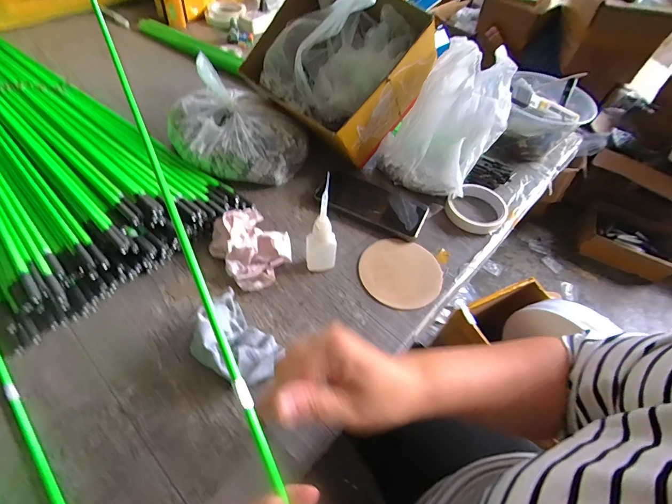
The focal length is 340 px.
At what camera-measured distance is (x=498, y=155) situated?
23.37 inches

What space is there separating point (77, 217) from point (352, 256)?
12.99 inches

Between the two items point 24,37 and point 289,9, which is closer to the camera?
point 289,9

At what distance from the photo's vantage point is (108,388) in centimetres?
33.2

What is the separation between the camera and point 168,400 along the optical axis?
329 mm

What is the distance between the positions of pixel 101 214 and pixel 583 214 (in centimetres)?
149.7

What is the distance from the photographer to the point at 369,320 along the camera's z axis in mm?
398

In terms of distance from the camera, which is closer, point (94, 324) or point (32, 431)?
point (32, 431)

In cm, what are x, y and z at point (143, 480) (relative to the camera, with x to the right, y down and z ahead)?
(-16.5, 19.7, 29.1)

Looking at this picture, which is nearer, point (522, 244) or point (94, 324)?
point (94, 324)

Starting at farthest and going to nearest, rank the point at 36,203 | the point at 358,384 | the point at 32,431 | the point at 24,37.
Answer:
the point at 24,37
the point at 36,203
the point at 32,431
the point at 358,384

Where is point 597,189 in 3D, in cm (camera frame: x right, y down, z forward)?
(94.0, -22.6, 121.8)

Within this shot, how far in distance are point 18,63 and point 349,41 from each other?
60.3cm

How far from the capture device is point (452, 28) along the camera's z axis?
1.532 m

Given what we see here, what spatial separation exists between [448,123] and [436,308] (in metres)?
0.272

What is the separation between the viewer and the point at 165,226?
16.05 inches

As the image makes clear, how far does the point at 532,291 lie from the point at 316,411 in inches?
33.07

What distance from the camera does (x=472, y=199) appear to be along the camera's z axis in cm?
52.2

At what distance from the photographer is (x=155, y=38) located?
75.7 cm

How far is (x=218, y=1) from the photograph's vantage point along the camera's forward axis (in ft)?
2.832

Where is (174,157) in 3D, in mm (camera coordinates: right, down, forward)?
(-241, -141, 505)

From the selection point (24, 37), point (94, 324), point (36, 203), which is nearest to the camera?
point (94, 324)

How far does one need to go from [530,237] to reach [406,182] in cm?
107.6
